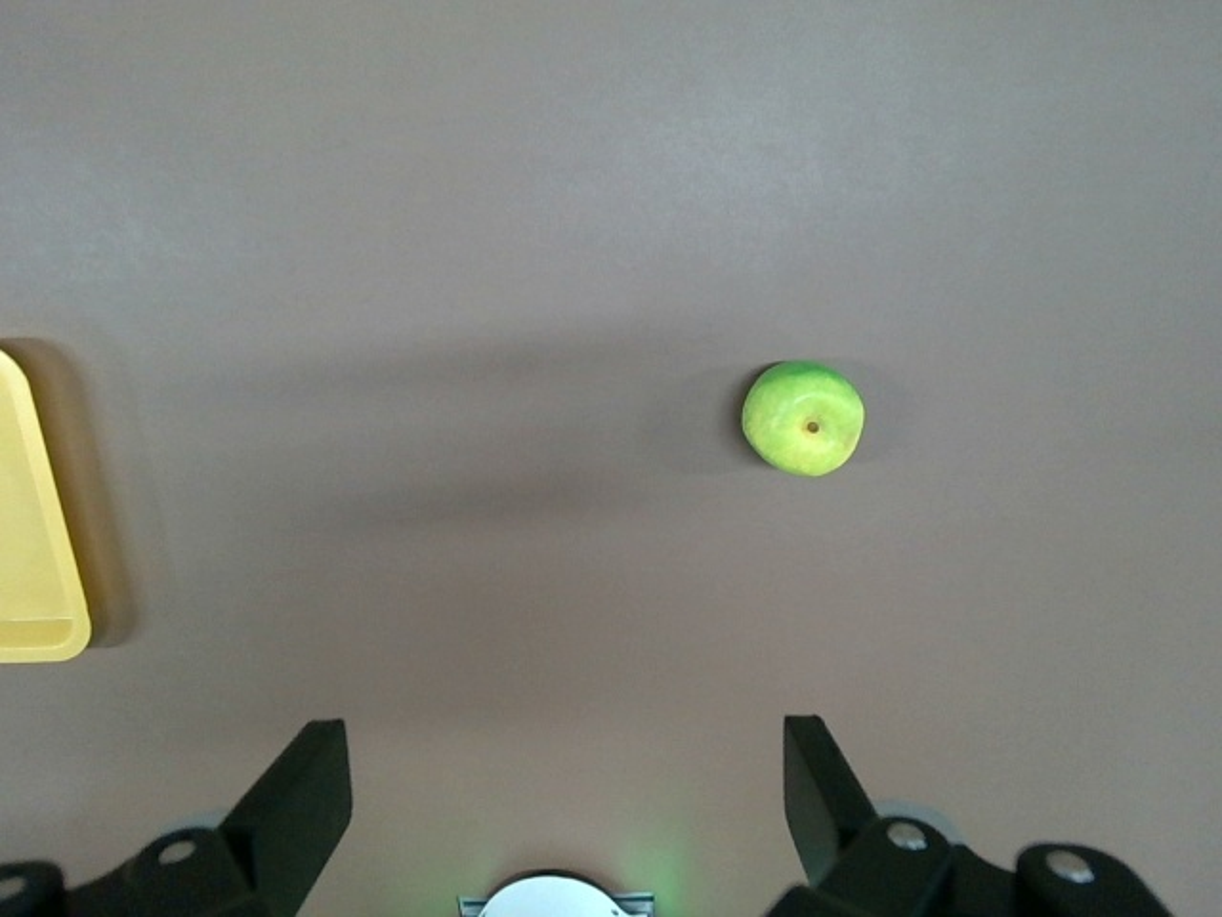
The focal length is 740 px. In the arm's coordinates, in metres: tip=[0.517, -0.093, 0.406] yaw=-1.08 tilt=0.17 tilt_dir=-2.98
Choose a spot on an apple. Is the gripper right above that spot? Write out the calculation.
Apple: pixel (804, 411)
Spot straight below the gripper: (623, 394)
Gap right in the image ≈ 0.123 m
Gap up in the image ≈ -0.002 m
Image right, in the arm's axes = (cos(yaw), sin(yaw)) = (cos(-1.08), sin(-1.08)) = (0.471, -0.882)
Image up, in the arm's axes = (-sin(yaw), cos(yaw)) = (0.882, 0.471)
Move = gap right × image right + gap up × image up = 0.123 × (0.471, -0.882) + (-0.002) × (0.882, 0.471) = (0.056, -0.109) m
New position = tip + move = (0.517, -0.093) + (0.056, -0.109) = (0.573, -0.202) m
Length of the move = √(0.056² + (-0.109)²) = 0.123 m
Lined up (within 0.02 m)? 0.123 ≥ 0.02, so no
